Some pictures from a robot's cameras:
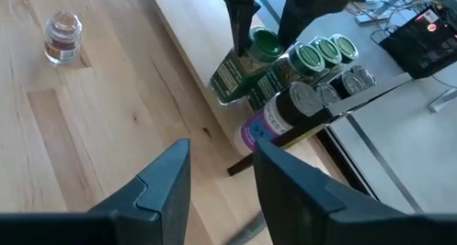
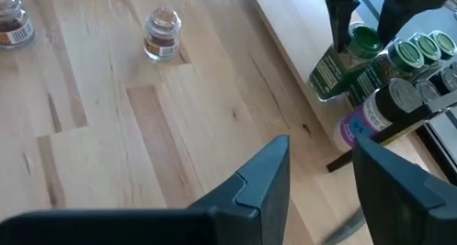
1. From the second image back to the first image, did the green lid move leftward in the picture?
yes
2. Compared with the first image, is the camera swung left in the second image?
yes
